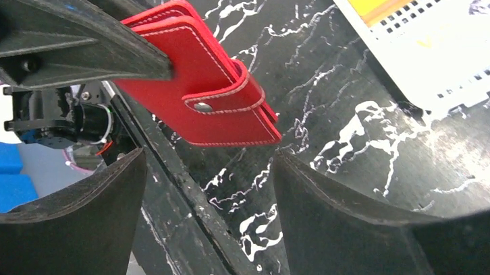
In this photo, is the white basket located at column 437, row 94 on the left or the right side of the gripper? -> Right
What is the depth of the white basket located at column 437, row 94 relative to the red card holder located at column 208, row 103, as seen from the camera: farther or closer? -> Farther
Determine if the red card holder located at column 208, row 103 sits right or left of the white basket located at column 437, row 94 in the picture. -> Left
